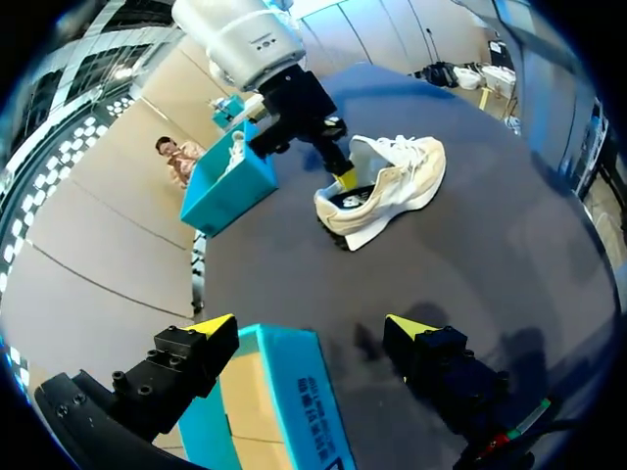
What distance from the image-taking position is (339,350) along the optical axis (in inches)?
12.13

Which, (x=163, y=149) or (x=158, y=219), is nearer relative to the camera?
(x=163, y=149)

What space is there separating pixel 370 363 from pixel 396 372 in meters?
0.04

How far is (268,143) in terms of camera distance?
21.2cm

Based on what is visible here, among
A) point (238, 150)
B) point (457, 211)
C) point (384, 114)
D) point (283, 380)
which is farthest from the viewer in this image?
point (238, 150)

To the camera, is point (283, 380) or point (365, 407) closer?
point (283, 380)

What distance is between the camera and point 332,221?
13.02 inches

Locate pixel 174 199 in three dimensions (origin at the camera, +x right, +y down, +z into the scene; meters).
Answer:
(-1.703, -0.511, 2.146)

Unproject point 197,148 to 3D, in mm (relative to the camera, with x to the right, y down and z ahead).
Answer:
(-1186, -956, 1767)

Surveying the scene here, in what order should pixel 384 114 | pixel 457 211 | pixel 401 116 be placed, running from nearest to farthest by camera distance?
1. pixel 457 211
2. pixel 401 116
3. pixel 384 114

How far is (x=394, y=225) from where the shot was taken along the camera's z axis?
35.6 cm

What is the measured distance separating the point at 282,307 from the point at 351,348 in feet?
0.54

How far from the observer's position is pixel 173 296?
1.56 metres

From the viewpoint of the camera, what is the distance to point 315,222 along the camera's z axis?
0.45 m

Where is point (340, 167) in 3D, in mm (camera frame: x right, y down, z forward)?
(39, -97, 265)

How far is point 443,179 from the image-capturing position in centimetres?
33.7

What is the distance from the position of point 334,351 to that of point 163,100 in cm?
305.0

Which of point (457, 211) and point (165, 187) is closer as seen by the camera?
point (457, 211)

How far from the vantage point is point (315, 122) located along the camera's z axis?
213mm

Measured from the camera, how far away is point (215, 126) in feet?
7.21

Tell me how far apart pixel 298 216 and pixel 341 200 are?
0.532 feet

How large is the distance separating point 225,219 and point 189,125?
8.118 feet

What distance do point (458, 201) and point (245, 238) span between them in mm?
525
